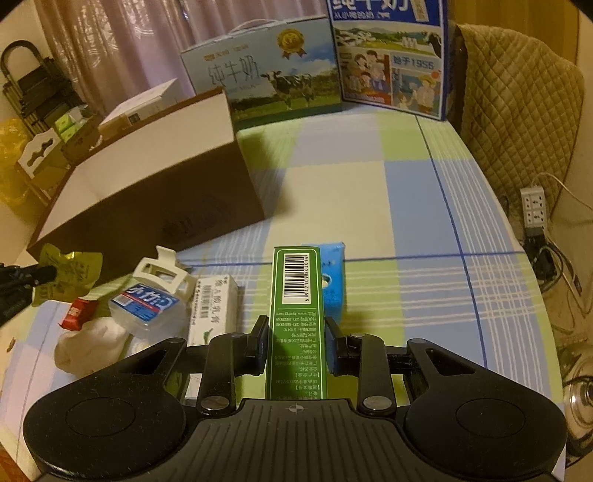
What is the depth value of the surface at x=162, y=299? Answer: 25.5 cm
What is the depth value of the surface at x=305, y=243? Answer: 30.5 cm
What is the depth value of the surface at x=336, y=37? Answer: 39.4 cm
